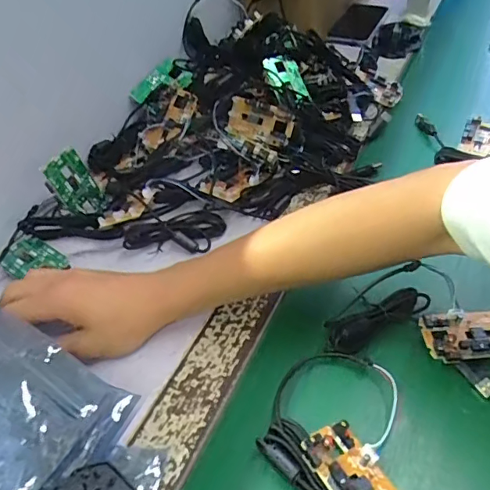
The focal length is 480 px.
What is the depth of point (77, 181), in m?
0.51
